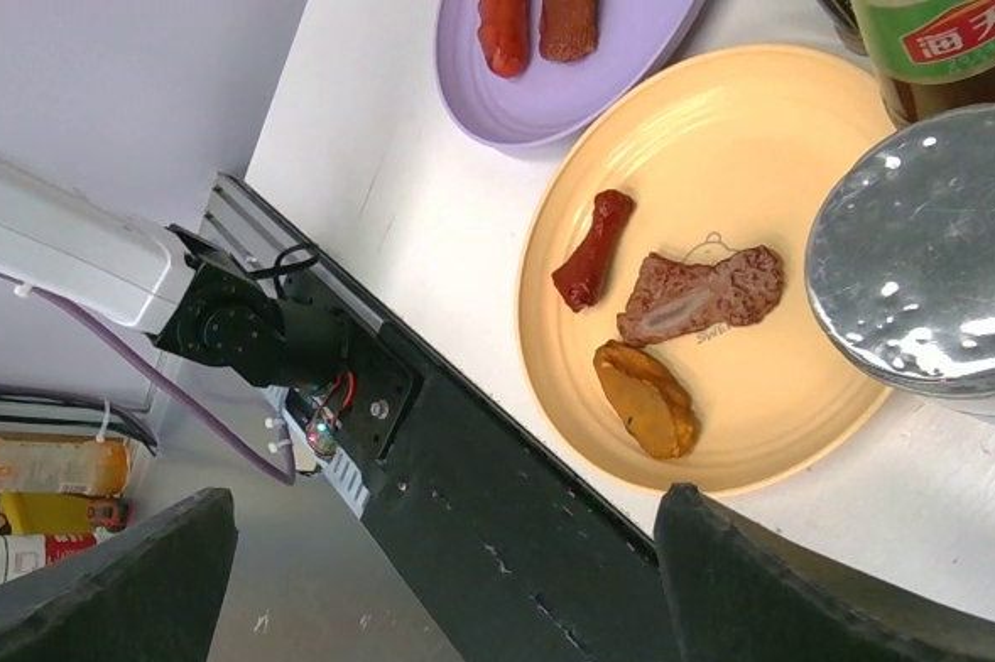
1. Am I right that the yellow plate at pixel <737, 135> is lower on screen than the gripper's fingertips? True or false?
False
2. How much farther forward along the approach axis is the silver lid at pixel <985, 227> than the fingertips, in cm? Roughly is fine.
4cm
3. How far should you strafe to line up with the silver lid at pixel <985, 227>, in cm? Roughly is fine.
Right 11cm
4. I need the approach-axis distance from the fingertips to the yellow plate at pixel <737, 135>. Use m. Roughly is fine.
0.23m
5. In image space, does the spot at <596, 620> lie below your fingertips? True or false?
True
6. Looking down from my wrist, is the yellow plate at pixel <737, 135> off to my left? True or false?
False
